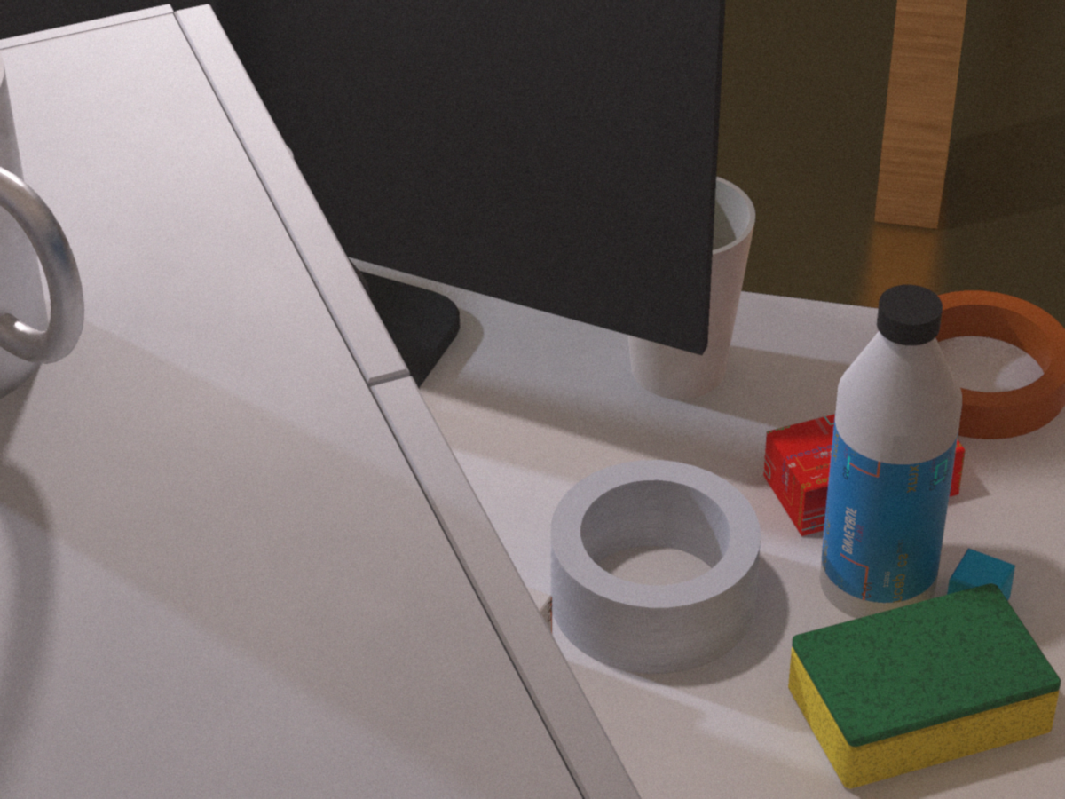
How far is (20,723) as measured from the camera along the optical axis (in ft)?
2.292

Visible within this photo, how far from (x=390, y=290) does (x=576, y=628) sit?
0.966ft

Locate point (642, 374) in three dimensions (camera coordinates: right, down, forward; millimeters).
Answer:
(62, -14, 1437)

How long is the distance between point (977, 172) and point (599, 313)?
172.5 cm

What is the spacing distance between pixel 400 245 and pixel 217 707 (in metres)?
0.677

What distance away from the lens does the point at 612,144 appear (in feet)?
4.114

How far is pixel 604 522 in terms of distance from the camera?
1.326m

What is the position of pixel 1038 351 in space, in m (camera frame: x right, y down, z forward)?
(0.289, -0.028, 1.453)

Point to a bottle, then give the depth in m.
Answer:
(891,462), 1.233 m

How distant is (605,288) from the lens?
4.317 ft

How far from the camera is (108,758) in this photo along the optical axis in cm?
68.9

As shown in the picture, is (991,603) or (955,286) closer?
(991,603)

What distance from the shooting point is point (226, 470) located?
774 mm

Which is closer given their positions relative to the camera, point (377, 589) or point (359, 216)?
point (377, 589)

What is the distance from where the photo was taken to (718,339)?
1412 mm

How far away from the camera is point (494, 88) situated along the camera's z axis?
126.3 cm

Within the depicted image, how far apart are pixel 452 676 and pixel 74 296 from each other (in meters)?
0.159

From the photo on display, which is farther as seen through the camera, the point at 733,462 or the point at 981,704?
the point at 733,462
